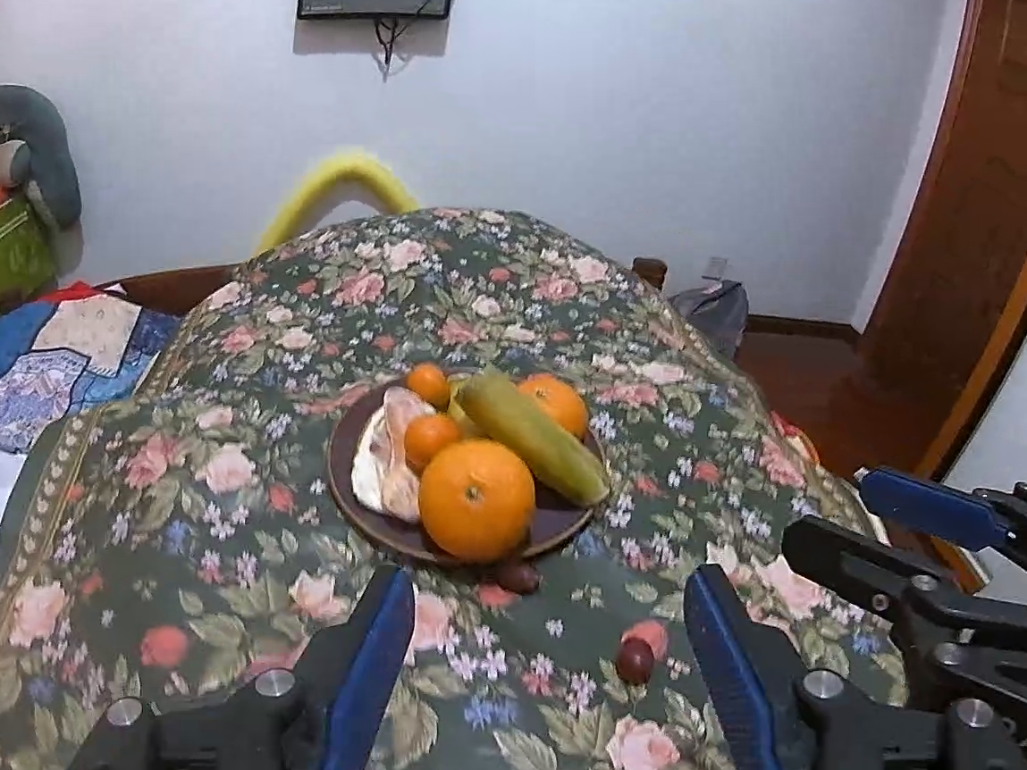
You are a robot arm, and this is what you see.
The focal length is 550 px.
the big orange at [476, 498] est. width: 6.5 cm
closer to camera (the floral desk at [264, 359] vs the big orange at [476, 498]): The big orange
